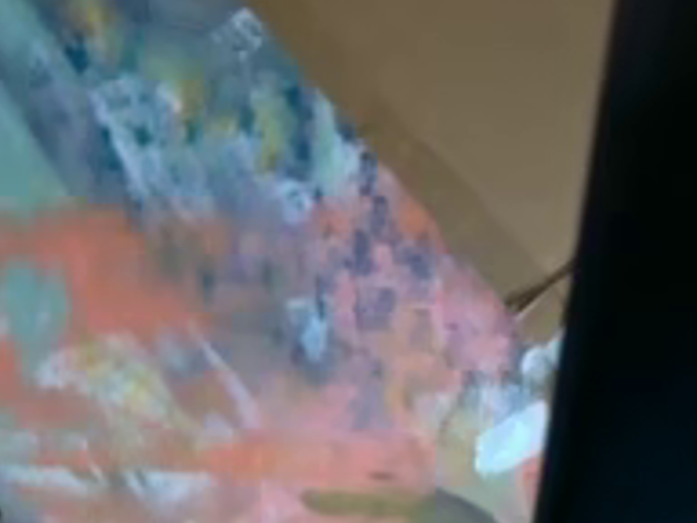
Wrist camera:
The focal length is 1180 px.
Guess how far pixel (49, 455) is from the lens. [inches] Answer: 53.0in
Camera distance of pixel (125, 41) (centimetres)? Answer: 107.2cm
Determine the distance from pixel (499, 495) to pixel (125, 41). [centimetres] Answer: 54.7cm
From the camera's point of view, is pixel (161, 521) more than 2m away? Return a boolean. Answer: false
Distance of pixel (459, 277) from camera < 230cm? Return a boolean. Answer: true
